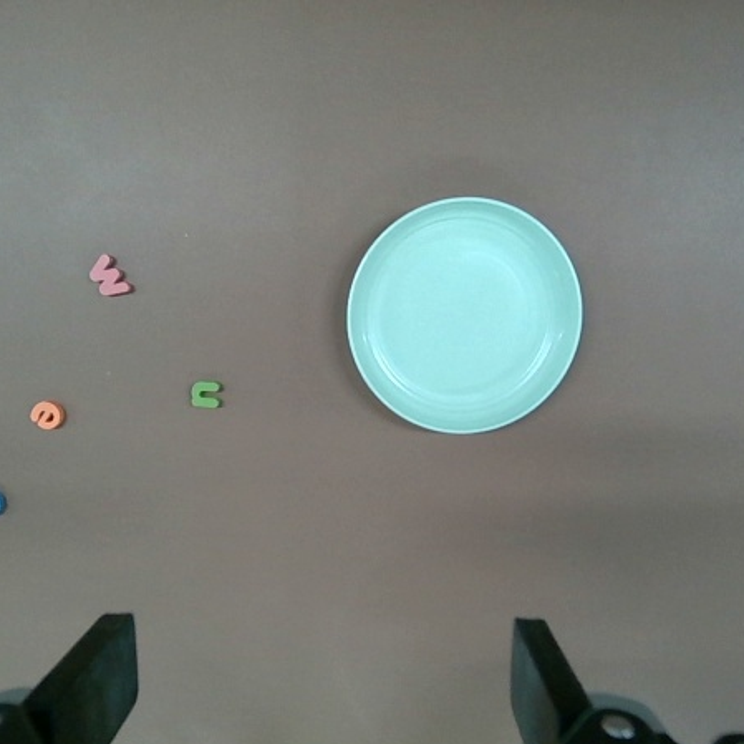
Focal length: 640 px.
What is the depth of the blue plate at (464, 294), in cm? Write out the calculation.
Real span ≈ 19.8 cm
Opposite edges: (463, 198), (463, 433)
Apparent span = 433 − 198 = 235 px
Distance from the camera = focal length × real span ÷ apparent span = 640 × 19.8 ÷ 235 = 53.9 cm
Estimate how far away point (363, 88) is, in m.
0.53
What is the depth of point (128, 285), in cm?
55.4
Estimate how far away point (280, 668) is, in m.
0.63
